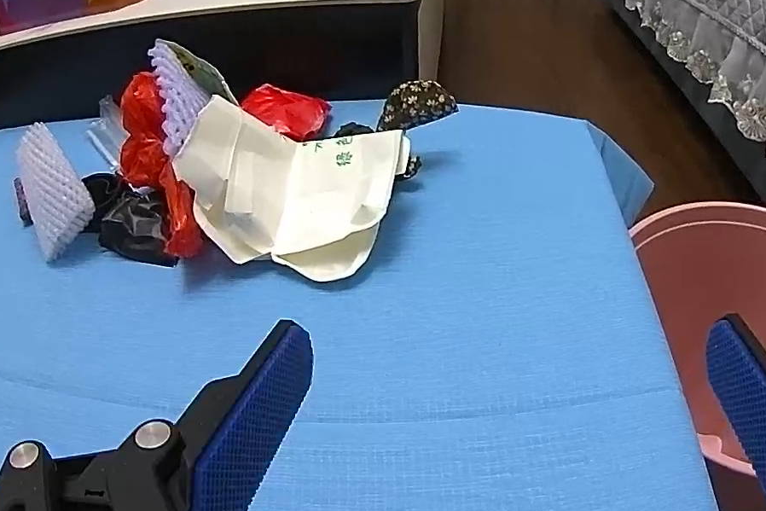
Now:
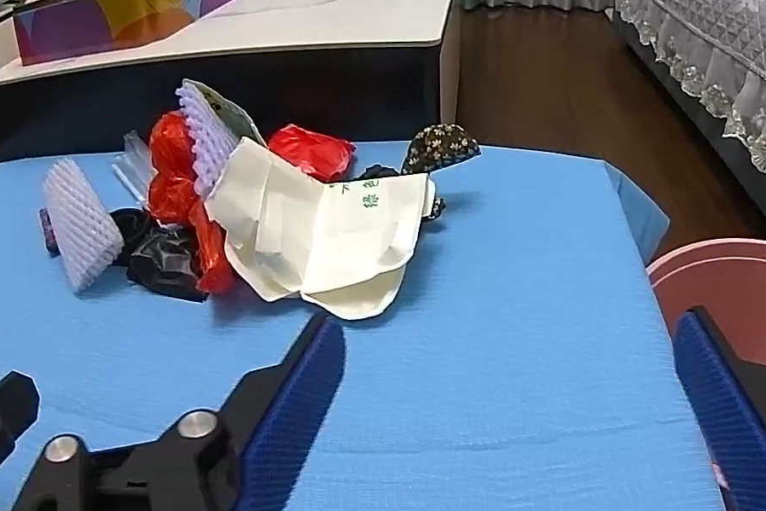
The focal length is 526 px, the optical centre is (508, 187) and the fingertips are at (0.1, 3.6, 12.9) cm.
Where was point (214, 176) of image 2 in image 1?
[183, 134]
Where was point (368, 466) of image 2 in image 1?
[339, 436]
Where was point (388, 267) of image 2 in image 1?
[360, 227]
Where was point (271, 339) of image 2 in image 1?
[241, 304]
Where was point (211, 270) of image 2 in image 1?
[179, 232]
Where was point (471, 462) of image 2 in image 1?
[447, 432]
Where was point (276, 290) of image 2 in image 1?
[246, 252]
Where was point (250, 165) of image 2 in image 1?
[220, 122]
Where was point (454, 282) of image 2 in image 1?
[430, 243]
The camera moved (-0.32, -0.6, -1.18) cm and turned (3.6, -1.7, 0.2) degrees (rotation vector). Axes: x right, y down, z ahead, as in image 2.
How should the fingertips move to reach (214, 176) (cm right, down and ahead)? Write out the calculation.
Match in image 1: (183, 134)
Lens distortion: too large to triangulate
Depth by eye ≈ 26.7 cm
Right of the camera ≈ -16.8 cm
Down from the camera ≈ -0.6 cm
Offset = (right, down, depth) - fingertips = (-16.8, -0.6, 26.7) - (0.1, 3.6, 12.9) = (-16.9, -4.2, 13.8) cm
If I closed now, would that point be between the fingertips? no
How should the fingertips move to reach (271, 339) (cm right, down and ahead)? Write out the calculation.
Match in image 1: (241, 304)
Lens distortion: too large to triangulate
Depth by eye ≈ 26.5 cm
Right of the camera ≈ -13.3 cm
Down from the camera ≈ 8.6 cm
Offset = (right, down, depth) - fingertips = (-13.3, 8.6, 26.5) - (0.1, 3.6, 12.9) = (-13.4, 5.0, 13.6) cm
If I closed now, would that point be between the fingertips? no
